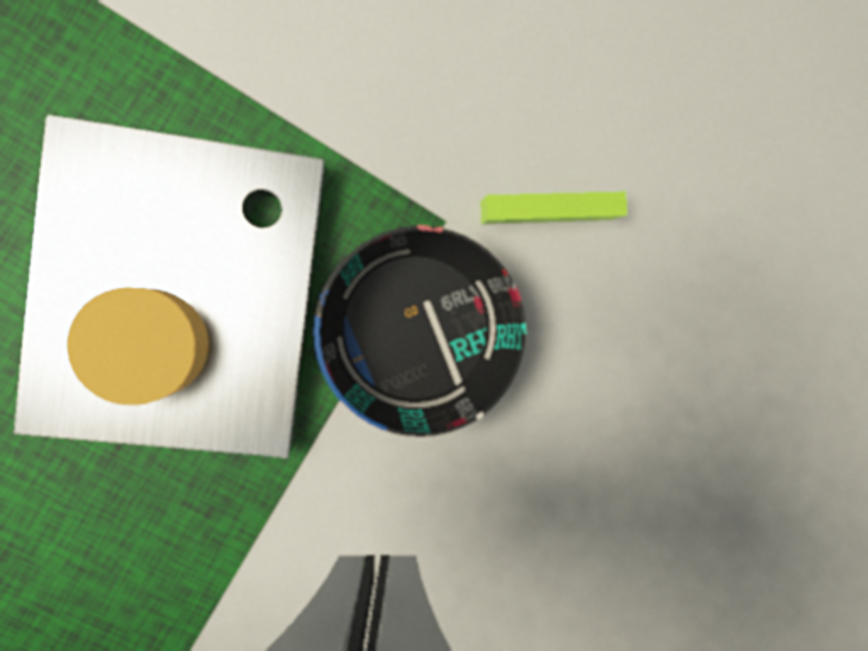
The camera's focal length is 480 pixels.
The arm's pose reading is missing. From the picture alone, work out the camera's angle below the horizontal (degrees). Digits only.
83
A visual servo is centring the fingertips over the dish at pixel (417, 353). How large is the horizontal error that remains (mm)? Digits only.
48
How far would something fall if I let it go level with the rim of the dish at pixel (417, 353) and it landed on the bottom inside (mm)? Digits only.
31
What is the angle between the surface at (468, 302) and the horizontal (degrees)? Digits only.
1
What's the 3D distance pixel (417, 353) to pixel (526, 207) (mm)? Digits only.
80
